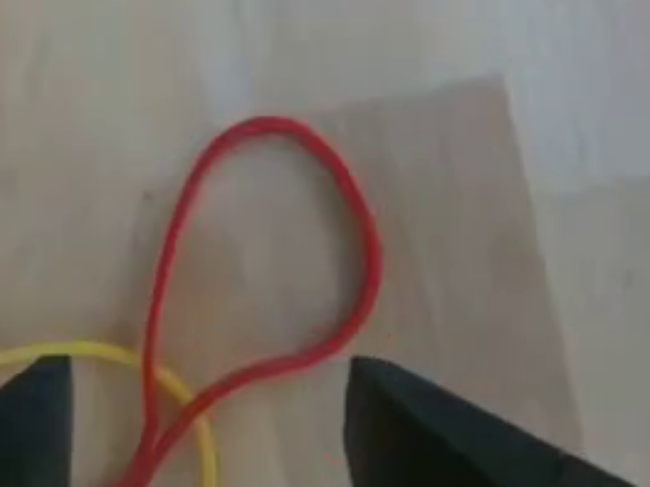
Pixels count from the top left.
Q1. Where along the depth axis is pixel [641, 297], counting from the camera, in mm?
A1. Somewhere near 129 mm.

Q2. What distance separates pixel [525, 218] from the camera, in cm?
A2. Estimated at 12.8 cm.

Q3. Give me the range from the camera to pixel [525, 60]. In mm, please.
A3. I'd estimate 129 mm.

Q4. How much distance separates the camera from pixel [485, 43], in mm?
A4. I'd say 128 mm.

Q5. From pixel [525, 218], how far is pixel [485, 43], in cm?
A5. Best guess: 2.7 cm.

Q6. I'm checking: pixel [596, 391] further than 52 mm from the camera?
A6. Yes.

